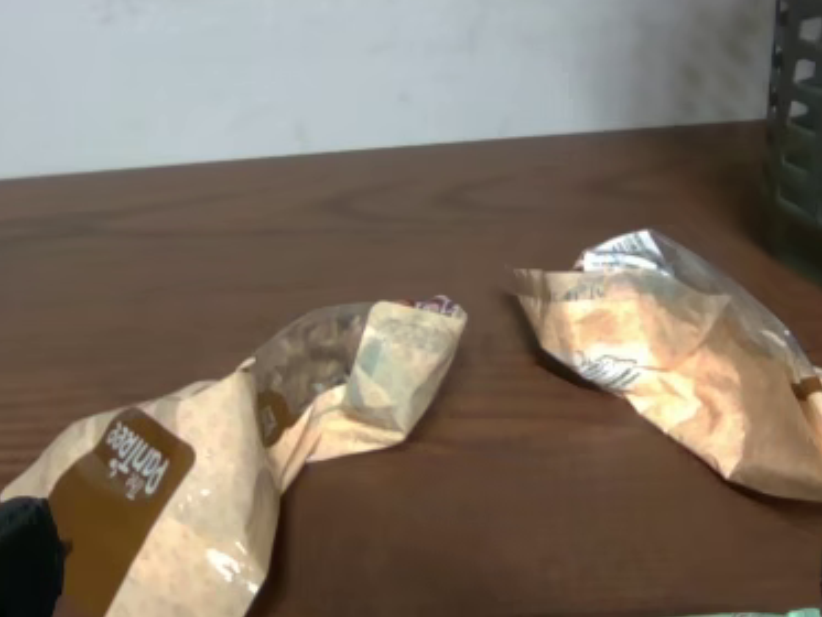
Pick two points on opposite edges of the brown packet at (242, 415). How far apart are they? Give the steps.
Real size ~ 14.8 cm
Opposite edges: (84, 611), (331, 307)
Size in the image = sqrt((331 - 84)**2 + (611 - 307)**2) = 392 px
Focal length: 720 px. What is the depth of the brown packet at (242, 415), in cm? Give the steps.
Depth = focal length * real size / size in the image = 720 * 14.8 / 392 = 27.2 cm
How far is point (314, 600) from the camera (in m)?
0.268
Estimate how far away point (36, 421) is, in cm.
36.0
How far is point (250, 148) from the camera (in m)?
0.616
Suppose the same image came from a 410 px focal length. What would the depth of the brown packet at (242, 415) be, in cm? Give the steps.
Depth = focal length * real size / size in the image = 410 * 14.8 / 392 = 15.5 cm
